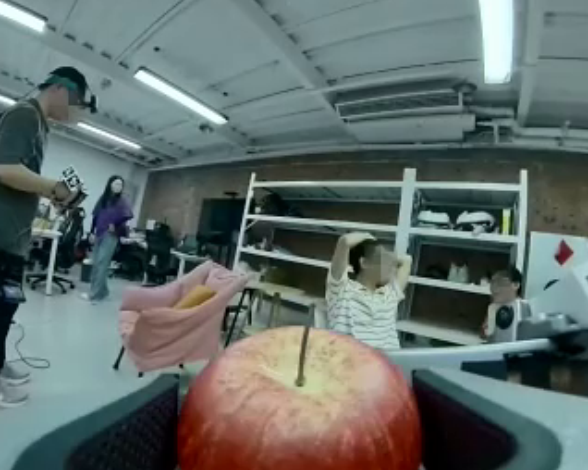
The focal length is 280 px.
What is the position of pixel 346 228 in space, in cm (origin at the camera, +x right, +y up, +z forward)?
(55.6, 7.0, 290.8)

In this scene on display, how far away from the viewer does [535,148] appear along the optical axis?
7.586 ft

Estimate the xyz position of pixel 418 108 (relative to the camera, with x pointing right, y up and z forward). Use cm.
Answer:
(122.3, 125.4, 247.5)

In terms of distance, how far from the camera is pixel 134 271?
5262 mm

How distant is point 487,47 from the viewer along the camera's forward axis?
1390mm

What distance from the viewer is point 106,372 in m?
1.64

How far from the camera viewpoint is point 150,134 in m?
5.06

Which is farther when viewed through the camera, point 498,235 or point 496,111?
point 496,111

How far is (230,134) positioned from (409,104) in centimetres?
293.9

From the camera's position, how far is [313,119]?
3.71 metres

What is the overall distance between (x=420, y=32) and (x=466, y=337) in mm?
2559

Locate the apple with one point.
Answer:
(300, 445)

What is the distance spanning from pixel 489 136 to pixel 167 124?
4963mm

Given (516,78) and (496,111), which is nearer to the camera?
(516,78)

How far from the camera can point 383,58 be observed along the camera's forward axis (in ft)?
7.48

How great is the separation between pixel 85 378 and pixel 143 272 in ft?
13.10

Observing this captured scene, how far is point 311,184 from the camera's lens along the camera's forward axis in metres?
3.12

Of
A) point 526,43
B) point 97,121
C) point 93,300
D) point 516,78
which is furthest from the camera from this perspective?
point 97,121
